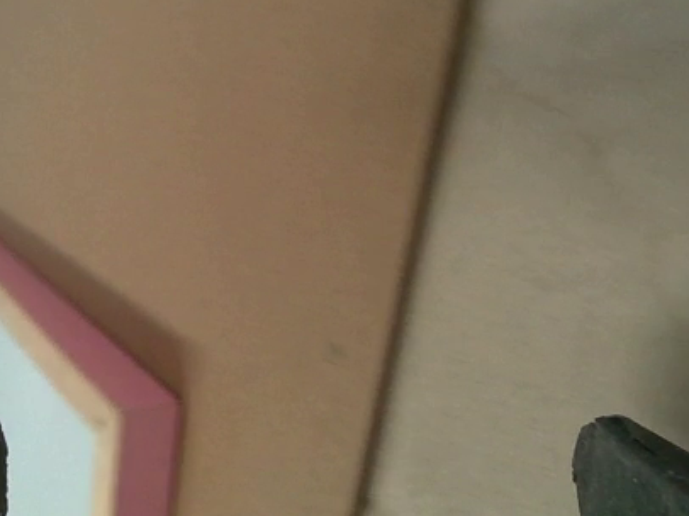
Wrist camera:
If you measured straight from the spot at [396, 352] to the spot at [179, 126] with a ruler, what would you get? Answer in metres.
Roughly 0.113 metres.
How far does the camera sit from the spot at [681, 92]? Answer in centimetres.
Roughly 10.2 centimetres.
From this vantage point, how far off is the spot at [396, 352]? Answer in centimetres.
Roughly 14.5 centimetres.
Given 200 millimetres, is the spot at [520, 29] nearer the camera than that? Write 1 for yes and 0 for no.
1
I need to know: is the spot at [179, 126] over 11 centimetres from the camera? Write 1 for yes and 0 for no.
1
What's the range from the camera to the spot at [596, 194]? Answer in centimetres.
Roughly 11.2 centimetres.
